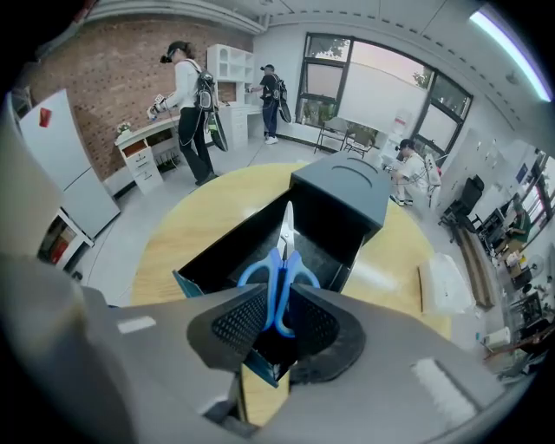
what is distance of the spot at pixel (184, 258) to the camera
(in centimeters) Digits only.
15.9

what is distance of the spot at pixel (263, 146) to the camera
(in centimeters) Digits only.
240.0

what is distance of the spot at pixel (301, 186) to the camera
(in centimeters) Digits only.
19.2

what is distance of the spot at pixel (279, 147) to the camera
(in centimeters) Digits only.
239.8

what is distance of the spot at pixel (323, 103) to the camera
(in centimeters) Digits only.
221.4

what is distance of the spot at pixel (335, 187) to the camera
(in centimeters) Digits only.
17.9

